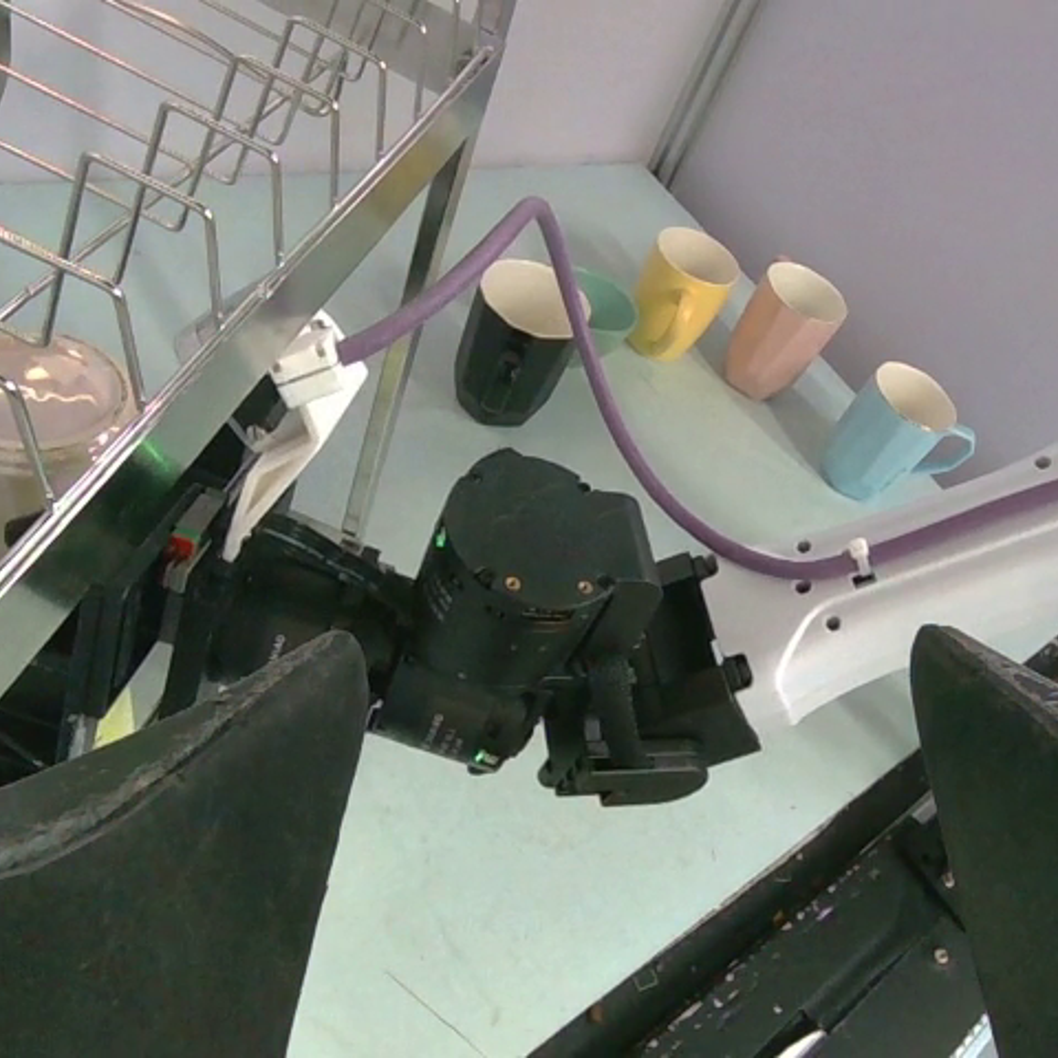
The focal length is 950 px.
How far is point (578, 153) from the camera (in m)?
1.05
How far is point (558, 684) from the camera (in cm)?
32.2
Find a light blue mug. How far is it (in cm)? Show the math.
Location: (895, 424)
Endpoints: (844, 492), (944, 392)
Span in pixels = √((944 − 844)² + (492 − 392)²) = 141 px
Actual span ≈ 12.4 cm
Depth = focal length × actual span / span in pixels = 950 × 12.4 / 141 = 83.5 cm
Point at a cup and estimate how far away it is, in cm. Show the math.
Location: (688, 276)
Endpoints: (649, 355), (708, 237)
Span in pixels = √((708 − 649)² + (355 − 237)²) = 132 px
Actual span ≈ 11.8 cm
Depth = focal length × actual span / span in pixels = 950 × 11.8 / 132 = 84.9 cm
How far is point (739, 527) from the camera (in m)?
0.79
